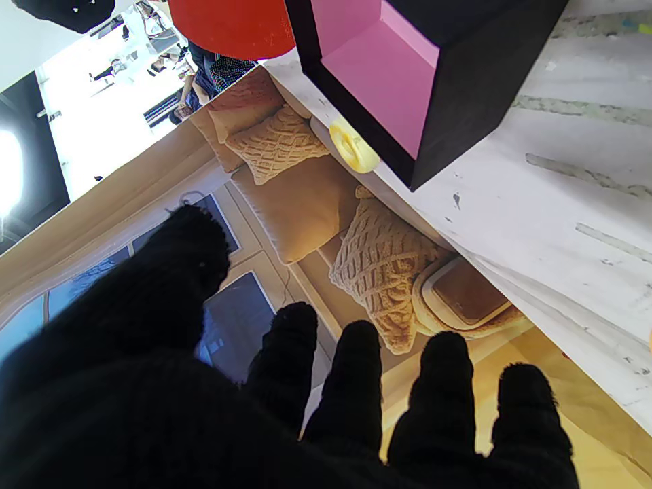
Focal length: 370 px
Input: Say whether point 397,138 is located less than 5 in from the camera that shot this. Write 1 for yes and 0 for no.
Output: 0
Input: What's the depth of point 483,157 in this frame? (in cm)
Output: The distance between the lens and point 483,157 is 29.1 cm.
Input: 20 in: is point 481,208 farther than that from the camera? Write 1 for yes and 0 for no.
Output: 0
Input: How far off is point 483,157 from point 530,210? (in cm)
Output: A straight line from point 530,210 to point 483,157 would be 5.3 cm long.
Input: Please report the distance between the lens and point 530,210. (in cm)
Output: The z-distance from the camera to point 530,210 is 28.2 cm.
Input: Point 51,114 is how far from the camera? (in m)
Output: Seen from the camera, point 51,114 lies at a depth of 3.896 m.
